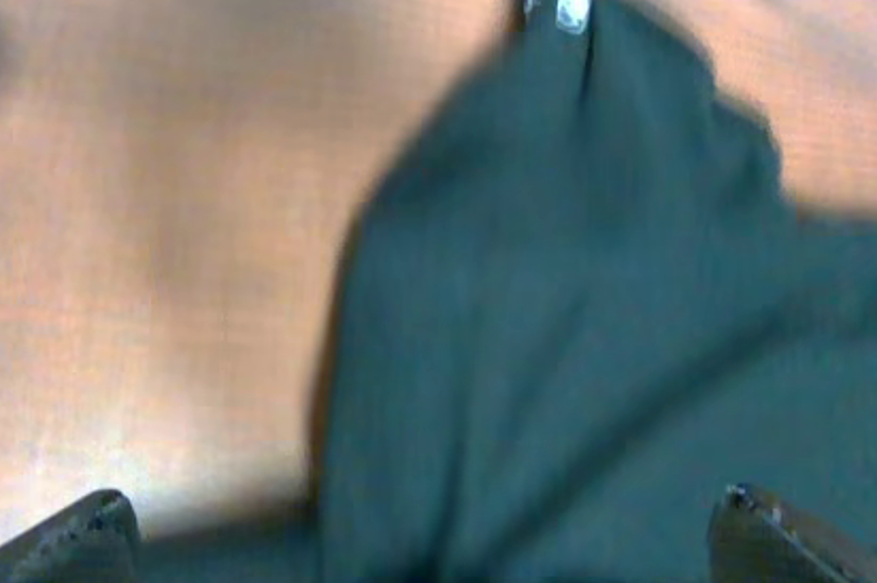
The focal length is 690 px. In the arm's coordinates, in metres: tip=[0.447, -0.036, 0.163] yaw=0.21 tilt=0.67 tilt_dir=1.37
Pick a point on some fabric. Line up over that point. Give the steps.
Fabric: pixel (631, 339)
Where the gripper would land: (284, 434)
Offset right in the image ~ 0.149 m
Offset up in the image ~ 0.040 m
Image right, in the arm's axes = (cos(yaw), sin(yaw)) = (cos(0.21), sin(0.21)) = (0.978, 0.208)
Image up, in the arm's axes = (-sin(yaw), cos(yaw)) = (-0.208, 0.978)
Move = offset right * image right + offset up * image up = 0.149 * (0.978, 0.208) + 0.040 * (-0.208, 0.978) = (0.137, 0.070) m
Goal = tip + move = (0.447, -0.036) + (0.137, 0.070) = (0.584, 0.034) m
Length of the move = sqrt(0.137**2 + 0.070**2) = 0.154 m
Already lined up (within 0.02 m)? 0.154 >= 0.02, so no
